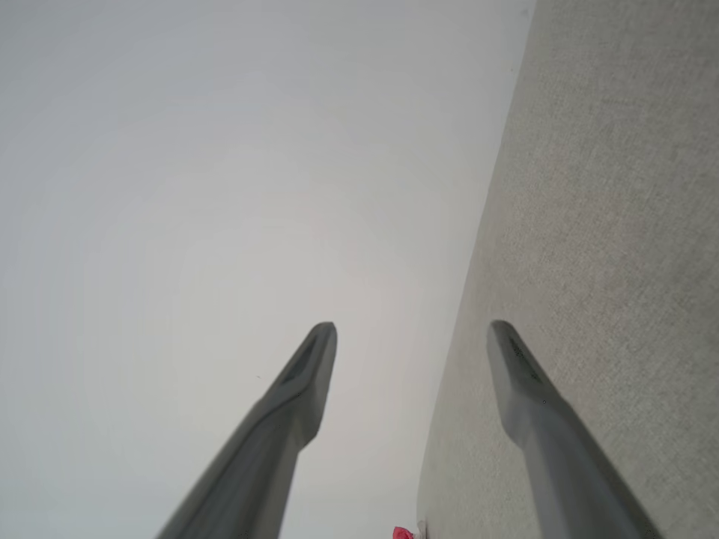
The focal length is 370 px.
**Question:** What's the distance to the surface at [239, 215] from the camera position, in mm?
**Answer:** It's roughly 571 mm from the lens.

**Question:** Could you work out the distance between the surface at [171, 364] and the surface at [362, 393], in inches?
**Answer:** Roughly 13.4 in in a straight line.

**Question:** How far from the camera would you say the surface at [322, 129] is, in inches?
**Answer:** I'd estimate 20.6 in.

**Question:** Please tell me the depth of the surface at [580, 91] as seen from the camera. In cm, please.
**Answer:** 21.1 cm.

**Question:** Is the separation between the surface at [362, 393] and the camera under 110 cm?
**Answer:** yes

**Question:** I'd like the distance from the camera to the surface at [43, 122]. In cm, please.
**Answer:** Around 50.0 cm.

